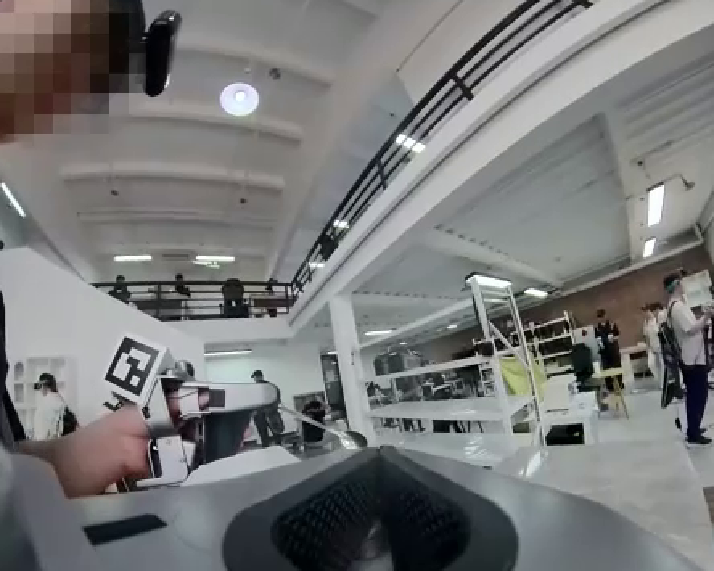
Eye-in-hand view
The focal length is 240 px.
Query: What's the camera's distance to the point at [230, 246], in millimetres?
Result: Looks like 7725 millimetres.
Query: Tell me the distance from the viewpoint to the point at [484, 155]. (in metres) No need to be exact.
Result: Approximately 1.43 metres.
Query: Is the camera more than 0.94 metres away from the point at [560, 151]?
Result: Yes
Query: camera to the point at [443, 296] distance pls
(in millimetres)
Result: About 4810 millimetres from the camera.
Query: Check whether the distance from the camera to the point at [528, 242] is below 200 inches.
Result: Yes
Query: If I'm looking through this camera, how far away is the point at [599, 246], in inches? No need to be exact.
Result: Roughly 123 inches.
